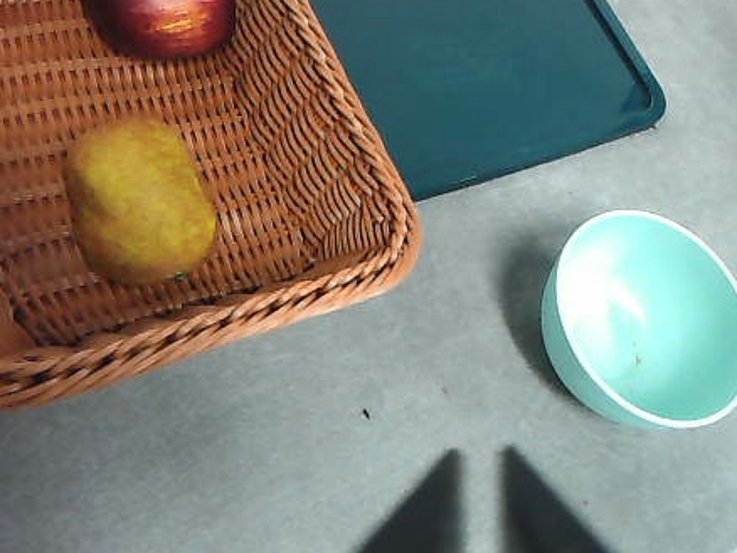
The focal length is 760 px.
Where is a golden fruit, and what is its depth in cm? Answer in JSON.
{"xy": [137, 199], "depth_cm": 30.6}
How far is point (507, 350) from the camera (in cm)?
41.2
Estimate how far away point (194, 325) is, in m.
0.29
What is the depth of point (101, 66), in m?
0.37
